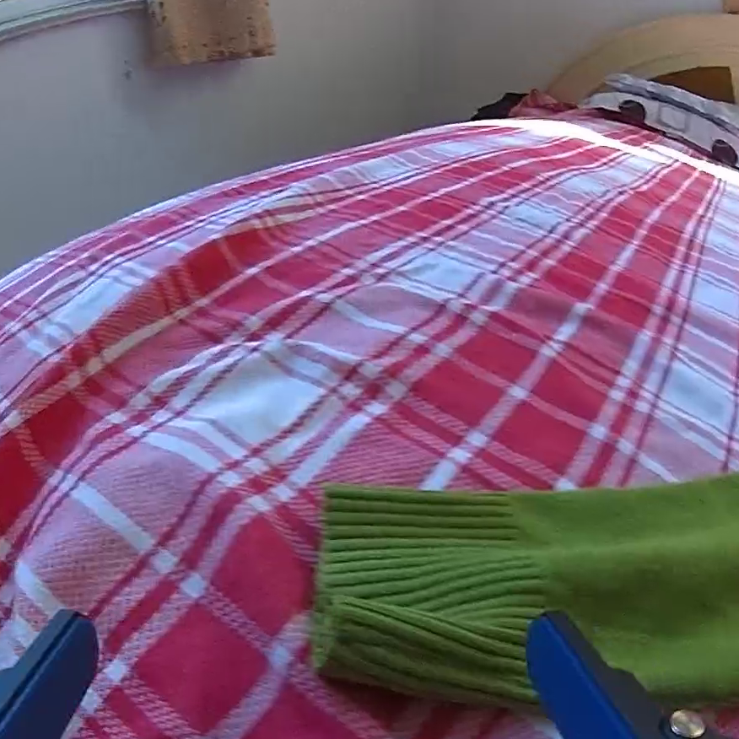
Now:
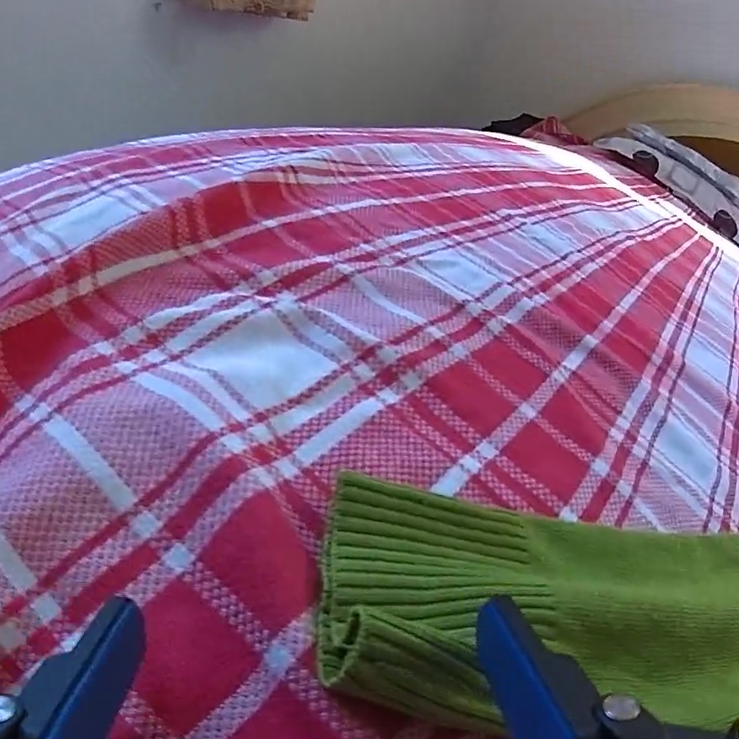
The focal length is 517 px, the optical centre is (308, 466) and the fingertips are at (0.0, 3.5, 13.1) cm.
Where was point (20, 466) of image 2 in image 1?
[54, 530]
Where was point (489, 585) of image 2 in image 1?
[475, 565]
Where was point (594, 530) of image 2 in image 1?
[594, 494]
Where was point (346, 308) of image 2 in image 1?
[329, 334]
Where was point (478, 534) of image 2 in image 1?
[464, 520]
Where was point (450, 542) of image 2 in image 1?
[434, 533]
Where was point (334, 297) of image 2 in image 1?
[318, 326]
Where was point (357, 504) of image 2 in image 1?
[340, 512]
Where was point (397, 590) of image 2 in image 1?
[383, 583]
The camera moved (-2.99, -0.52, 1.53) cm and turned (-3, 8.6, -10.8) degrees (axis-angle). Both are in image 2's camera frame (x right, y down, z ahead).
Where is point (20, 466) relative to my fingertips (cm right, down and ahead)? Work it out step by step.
Match in image 1: (54, 530)
Lens distortion: significant, but it mostly cancels in the depth
Corrected for the turn = (54, 530) rotated by (3, -8.6, 10.8) degrees = (-55, 447)
Shift in x = -55 − 20 = -75 px
Pixels from centre = -55 − 308 = -363 px
Depth = (focal length × move right − pixels from centre × move ahead) ÷ shift = (517 × (-2.99) − (-363) × 1.53) ÷ (-75) = (-1545.83 − (-555.39)) ÷ (-75) = -990.44 ÷ (-75) = 13.2 cm
Right of the camera ≈ -8.2 cm
Down from the camera ≈ 0.0 cm
Offset = (right, down, depth) − fingertips = (-8.2, 0.0, 13.2) − (0.0, 3.5, 13.1) = (-8.2, -3.5, 0.1) cm
Between the fingers? no
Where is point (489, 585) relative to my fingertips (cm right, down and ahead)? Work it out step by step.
Match in image 1: (475, 565)
Lens distortion: small
Corrected for the turn = (475, 565) rotated by (3, -8.6, 10.8) degrees = (374, 556)
Shift in x = 374 − 489 = -115 px
Pixels from centre = 374 − 308 = 66 px
Depth = (focal length × move right − pixels from centre × move ahead) ÷ shift = (517 × (-2.99) − 66 × 1.53) ÷ (-115) = (-1545.83 − 100.98) ÷ (-115) = -1646.81 ÷ (-115) = 14.3 cm
Right of the camera ≈ 5.4 cm
Down from the camera ≈ 3.5 cm
Offset = (right, down, depth) − fingertips = (5.4, 3.5, 14.3) − (0.0, 3.5, 13.1) = (5.4, 0.0, 1.2) cm
Between the fingers? no
